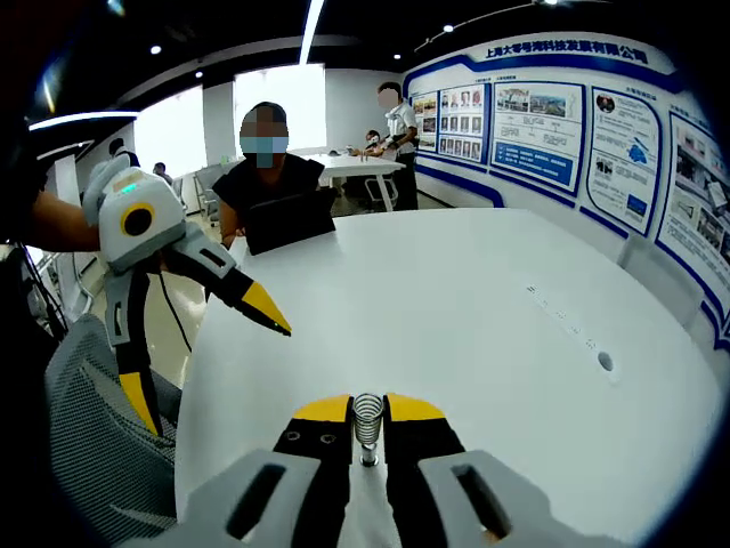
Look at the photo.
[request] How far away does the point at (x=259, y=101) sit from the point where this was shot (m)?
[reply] Somewhere near 3.088 metres.
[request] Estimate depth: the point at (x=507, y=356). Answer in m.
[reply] I'd estimate 0.273 metres.
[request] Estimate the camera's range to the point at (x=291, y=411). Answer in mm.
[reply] About 219 millimetres.
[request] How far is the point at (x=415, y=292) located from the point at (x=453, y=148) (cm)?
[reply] That's roughly 337.2 centimetres.
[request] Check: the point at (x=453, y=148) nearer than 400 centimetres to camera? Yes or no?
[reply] yes
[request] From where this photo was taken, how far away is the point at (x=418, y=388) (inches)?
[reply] Roughly 9.6 inches from the viewpoint.
